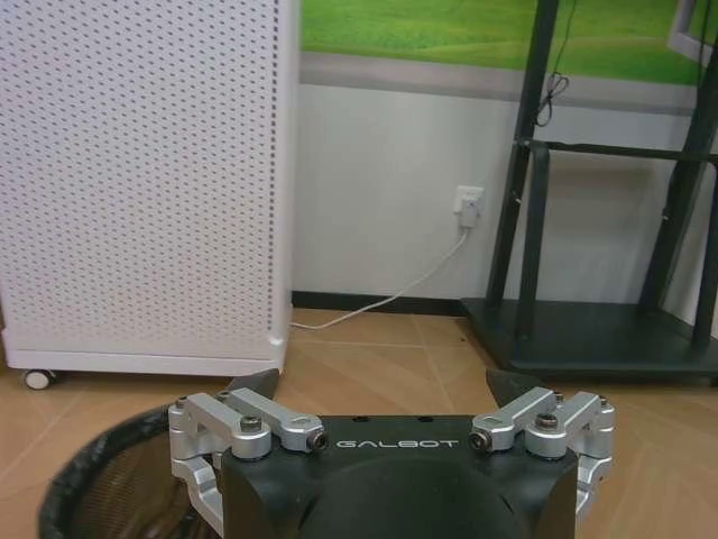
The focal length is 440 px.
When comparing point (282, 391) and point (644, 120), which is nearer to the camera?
point (282, 391)

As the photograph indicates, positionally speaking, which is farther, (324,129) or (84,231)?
(324,129)

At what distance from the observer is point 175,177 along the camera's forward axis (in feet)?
2.629

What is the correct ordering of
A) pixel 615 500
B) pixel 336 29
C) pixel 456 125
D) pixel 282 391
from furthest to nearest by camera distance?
1. pixel 456 125
2. pixel 336 29
3. pixel 282 391
4. pixel 615 500

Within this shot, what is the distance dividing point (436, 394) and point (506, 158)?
0.750 m

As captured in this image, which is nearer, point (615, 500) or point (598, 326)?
point (615, 500)

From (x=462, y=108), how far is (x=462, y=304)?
588mm

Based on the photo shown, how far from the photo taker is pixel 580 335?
4.006 feet

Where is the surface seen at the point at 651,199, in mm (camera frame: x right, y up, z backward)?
(928, 245, -1405)

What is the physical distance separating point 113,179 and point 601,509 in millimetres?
1026

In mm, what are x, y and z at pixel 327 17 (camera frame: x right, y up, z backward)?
(-94, 702, -1191)

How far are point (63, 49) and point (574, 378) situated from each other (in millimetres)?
1319

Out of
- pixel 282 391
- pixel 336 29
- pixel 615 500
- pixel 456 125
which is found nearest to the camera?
pixel 615 500

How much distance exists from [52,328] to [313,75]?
90.1 cm

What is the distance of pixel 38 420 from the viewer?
2.748 feet

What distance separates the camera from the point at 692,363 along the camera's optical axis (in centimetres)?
111.0

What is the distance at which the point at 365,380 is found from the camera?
1076 mm

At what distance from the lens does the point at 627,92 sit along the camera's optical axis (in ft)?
4.253

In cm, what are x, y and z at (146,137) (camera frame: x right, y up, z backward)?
(-38.1, 24.5, -77.6)

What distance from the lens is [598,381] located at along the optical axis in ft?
3.788

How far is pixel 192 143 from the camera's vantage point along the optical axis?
0.784 metres

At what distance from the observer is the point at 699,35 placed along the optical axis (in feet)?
4.125

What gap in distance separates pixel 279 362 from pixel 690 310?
127.2cm
